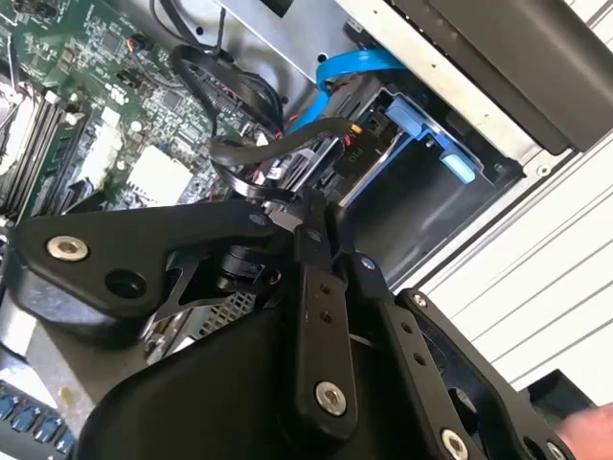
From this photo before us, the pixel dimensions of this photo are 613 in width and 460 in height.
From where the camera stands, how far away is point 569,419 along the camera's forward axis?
23.66 inches

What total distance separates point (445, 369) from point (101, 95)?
1.063ft

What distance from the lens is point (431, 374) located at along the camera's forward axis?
82 mm

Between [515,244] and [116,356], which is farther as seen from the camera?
[515,244]

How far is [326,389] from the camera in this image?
0.067 metres

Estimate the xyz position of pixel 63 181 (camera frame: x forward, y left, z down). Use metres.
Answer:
(0.340, 0.219, -0.042)

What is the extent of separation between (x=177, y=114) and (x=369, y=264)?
0.792ft

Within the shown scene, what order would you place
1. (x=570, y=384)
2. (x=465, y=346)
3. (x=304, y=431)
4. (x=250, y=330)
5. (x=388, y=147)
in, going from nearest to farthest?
(x=304, y=431) < (x=250, y=330) < (x=465, y=346) < (x=388, y=147) < (x=570, y=384)

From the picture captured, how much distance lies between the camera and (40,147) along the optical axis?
12.50 inches

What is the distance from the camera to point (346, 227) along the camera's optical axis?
14.7cm

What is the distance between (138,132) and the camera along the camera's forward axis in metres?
0.317

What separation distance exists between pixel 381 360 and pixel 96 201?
0.315 m

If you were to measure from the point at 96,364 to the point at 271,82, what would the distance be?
26.7cm

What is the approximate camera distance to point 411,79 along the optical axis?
0.154 meters

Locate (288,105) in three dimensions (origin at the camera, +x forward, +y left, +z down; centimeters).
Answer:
(30.3, 1.3, -9.8)

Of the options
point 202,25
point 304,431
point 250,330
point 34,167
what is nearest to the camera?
point 304,431

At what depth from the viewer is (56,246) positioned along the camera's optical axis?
0.228 ft

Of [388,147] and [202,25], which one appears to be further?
[202,25]

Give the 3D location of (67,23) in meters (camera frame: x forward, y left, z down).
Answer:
(0.287, 0.182, -0.156)

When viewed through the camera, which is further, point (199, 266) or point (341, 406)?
point (199, 266)

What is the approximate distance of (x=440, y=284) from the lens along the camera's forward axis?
37.0 cm

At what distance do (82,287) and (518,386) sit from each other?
48.5cm

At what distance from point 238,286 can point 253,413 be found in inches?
1.84
